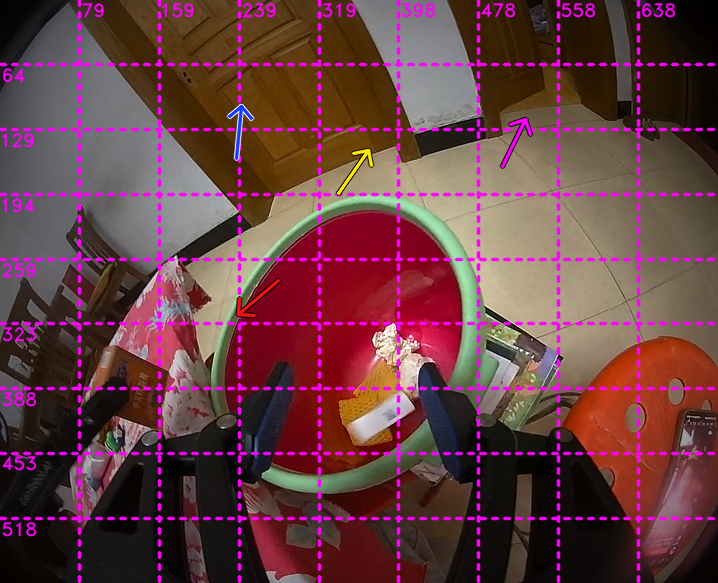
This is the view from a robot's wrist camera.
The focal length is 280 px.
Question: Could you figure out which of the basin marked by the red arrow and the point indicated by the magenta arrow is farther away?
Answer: the point indicated by the magenta arrow

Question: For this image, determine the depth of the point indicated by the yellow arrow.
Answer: 1.333 m

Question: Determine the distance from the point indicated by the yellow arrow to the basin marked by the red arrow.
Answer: 1.347 m

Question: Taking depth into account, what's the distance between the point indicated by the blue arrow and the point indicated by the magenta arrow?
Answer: 1.491 m

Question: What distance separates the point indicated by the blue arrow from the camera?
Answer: 1.053 m

